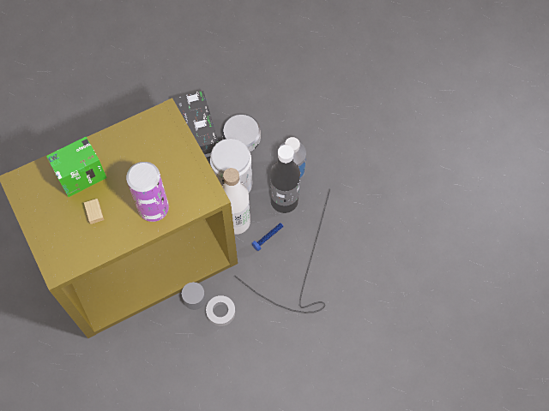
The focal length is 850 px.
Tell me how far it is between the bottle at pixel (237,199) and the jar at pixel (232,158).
About 0.10 m

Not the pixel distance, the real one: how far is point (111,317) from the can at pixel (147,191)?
About 0.46 m

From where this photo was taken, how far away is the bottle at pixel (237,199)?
About 1.65 m

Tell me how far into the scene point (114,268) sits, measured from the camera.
About 1.74 m

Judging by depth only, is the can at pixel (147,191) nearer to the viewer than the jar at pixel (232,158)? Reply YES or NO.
YES

